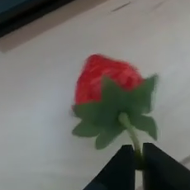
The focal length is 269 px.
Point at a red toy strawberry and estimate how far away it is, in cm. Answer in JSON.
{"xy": [105, 82], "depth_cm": 10.9}
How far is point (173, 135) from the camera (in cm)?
13.1
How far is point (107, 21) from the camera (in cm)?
13.2
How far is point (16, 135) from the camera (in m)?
0.124
